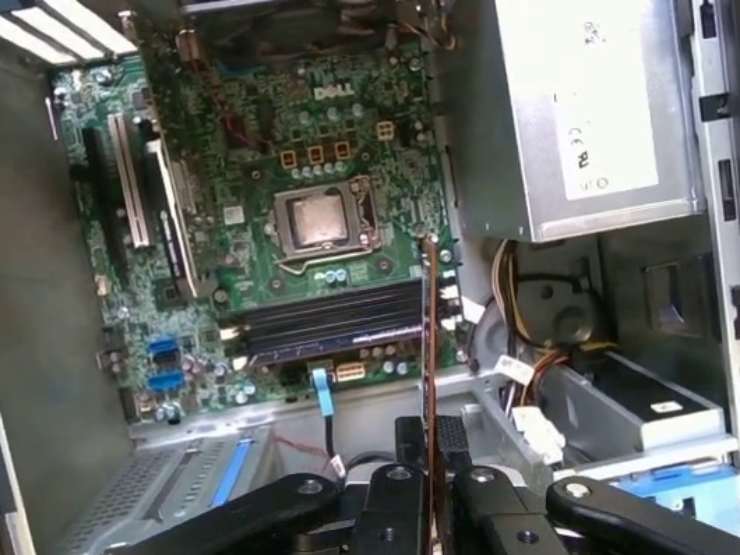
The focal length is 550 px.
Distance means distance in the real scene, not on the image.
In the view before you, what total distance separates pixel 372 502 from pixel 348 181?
0.942ft

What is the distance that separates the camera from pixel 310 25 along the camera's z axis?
269 mm

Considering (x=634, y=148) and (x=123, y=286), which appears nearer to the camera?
(x=634, y=148)

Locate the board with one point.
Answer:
(430,347)

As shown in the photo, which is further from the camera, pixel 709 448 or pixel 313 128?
pixel 313 128

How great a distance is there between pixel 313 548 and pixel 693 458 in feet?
0.717

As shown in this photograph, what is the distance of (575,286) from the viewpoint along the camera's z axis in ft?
1.310

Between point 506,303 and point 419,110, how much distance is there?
147 millimetres

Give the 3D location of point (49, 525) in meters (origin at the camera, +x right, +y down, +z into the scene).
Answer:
(-0.164, 0.127, 0.286)

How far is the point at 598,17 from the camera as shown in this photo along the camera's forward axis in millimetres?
232

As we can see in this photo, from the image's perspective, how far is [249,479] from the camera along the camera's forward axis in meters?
0.323

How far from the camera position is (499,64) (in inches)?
9.53

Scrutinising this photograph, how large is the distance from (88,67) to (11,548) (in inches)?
11.15

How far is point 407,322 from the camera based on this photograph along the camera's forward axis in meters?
0.378

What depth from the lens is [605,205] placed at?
241 mm

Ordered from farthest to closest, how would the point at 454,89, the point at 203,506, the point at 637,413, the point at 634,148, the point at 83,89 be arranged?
the point at 83,89 > the point at 454,89 > the point at 203,506 > the point at 637,413 > the point at 634,148

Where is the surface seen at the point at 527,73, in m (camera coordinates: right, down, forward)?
(0.068, -0.088, 0.234)

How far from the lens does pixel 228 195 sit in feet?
1.229
